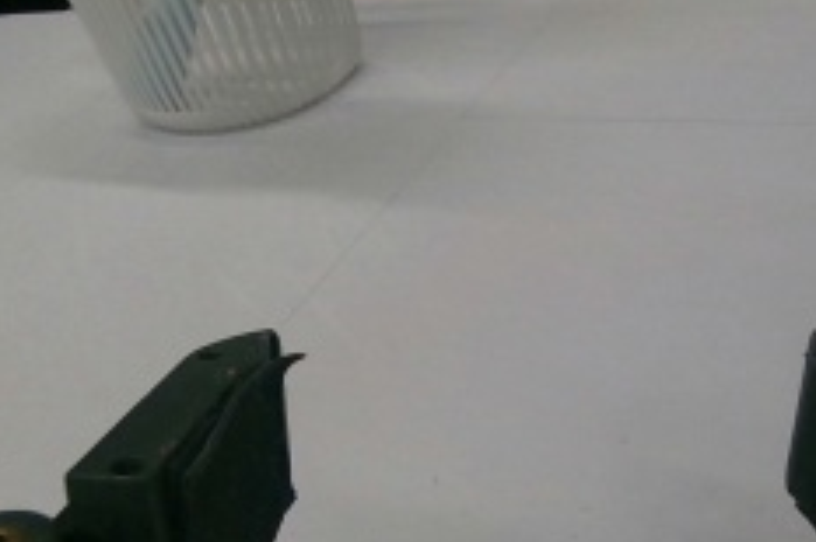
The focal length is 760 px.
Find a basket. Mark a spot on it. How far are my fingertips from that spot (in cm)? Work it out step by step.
Where the fingertips would meet: pixel (538, 404), depth ≈ 11.2 cm
Basket: pixel (211, 26), depth ≈ 31.8 cm
Forward = object depth − fingertip depth = 31.8 − 11.2 = 20.6 cm
Right of the fingertips ≈ -12.1 cm
Down from the fingertips ≈ -14.7 cm
Total distance = √(forward² + right² + down²) = √(20.6² + (-12.1)² + (-14.7)²) = 28.1 cm
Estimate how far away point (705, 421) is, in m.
0.18
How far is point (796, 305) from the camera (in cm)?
20.2
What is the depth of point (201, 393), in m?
0.08
